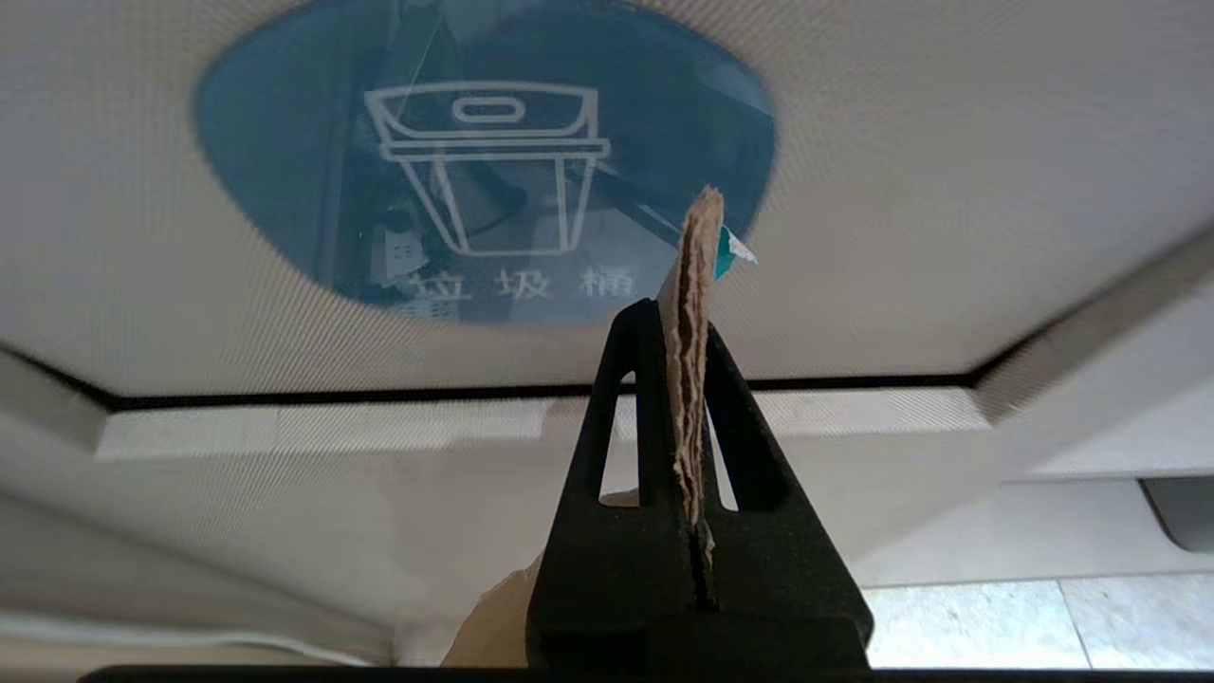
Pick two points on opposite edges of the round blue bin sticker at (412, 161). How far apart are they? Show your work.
Physical span ≈ 11.0 cm
Opposite edges: (207, 161), (773, 161)
Apparent span = 773 - 207 = 566 px
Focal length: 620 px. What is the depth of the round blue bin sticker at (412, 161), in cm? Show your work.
Depth = focal length · physical span / apparent span = 620 · 11.0 / 566 = 12.0 cm
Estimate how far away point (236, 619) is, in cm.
37.7
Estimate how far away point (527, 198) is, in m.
0.131
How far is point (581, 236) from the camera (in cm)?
14.4
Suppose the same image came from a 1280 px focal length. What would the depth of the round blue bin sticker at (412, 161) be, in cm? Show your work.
Depth = focal length · physical span / apparent span = 1280 · 11.0 / 566 = 24.9 cm
